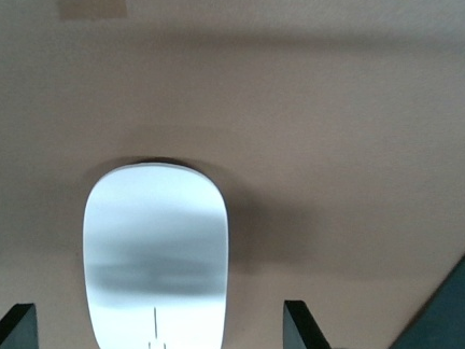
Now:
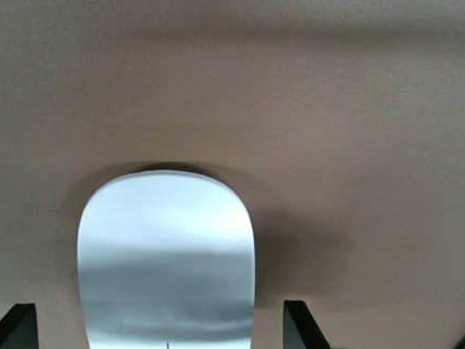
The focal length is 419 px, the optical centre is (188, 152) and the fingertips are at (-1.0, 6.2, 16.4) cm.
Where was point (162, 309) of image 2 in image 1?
[151, 281]
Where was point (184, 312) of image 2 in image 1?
[170, 280]
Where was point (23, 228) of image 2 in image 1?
[37, 209]
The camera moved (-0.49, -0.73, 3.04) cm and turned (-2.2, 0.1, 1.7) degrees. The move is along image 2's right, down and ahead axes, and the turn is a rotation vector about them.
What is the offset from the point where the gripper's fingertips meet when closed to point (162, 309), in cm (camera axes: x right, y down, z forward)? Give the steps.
In image 1: (151, 281)
Lens distortion: small
Without the rotation = (151, 281) rotated by (2.2, -0.1, -1.7) degrees = (154, 265)
Parallax in y = 265 - 309 = -44 px
Pixels from centre = 265 - 152 = 113 px
Depth = (focal length * move down - pixels from centre * move ahead) / parallax = (419 * (-0.73) - 113 * 3.04) / (-44) = (-305.87 - 343.52) / (-44) = -649.39 / (-44) = 14.8 cm
Right of the camera = (x - centre x) * depth / focal length = (162 - 188) * 14.8 / 419 = -0.9 cm
Down from the camera = (y - centre y) * depth / focal length = (309 - 152) * 14.8 / 419 = 5.5 cm
From the fingertips = (right, down, depth) - fingertips = (-0.9, 5.5, 14.8) - (-1.0, 6.2, 16.4) = (0.1, -0.7, -1.6) cm
Between the fingers? yes
